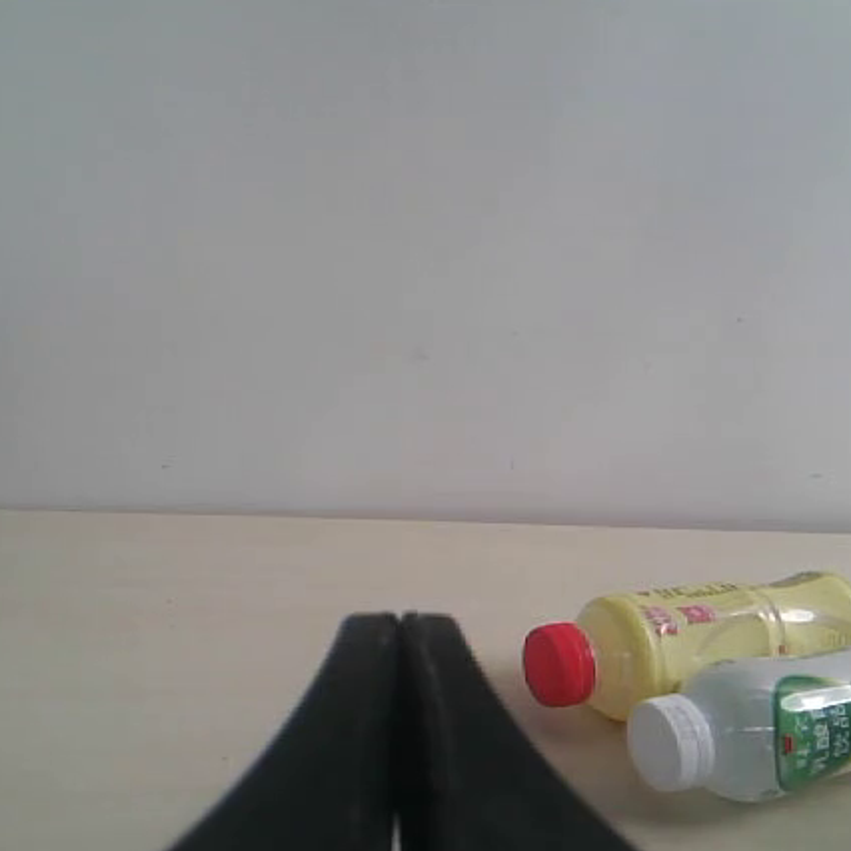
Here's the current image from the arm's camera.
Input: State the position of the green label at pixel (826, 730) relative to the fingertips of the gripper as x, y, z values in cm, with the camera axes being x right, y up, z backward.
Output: (19.1, -10.5, -32.6)
